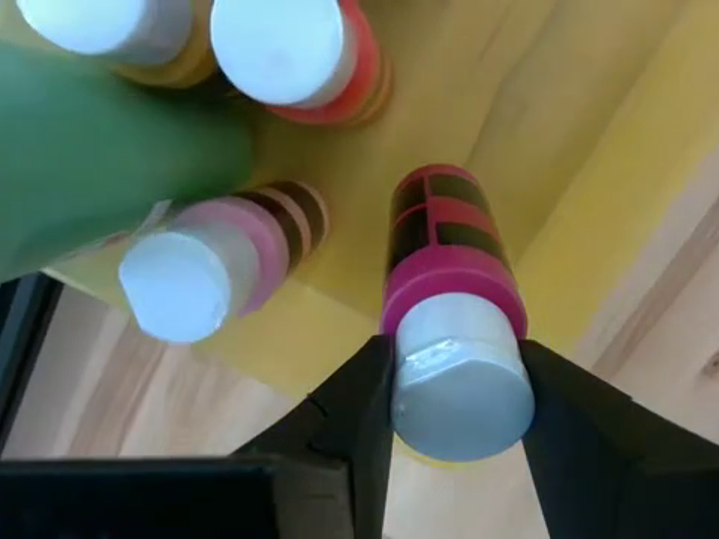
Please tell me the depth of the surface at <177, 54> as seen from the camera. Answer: 12.2 centimetres.
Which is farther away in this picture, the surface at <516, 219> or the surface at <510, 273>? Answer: Probably the surface at <516, 219>.
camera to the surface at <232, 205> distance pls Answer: I'd estimate 13.6 centimetres.
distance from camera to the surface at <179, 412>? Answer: Roughly 24.6 centimetres.
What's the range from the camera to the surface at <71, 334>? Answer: That's 24.2 centimetres.
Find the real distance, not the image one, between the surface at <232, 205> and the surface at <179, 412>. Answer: About 15.0 centimetres, straight-line.
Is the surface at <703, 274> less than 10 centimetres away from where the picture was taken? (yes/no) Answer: no
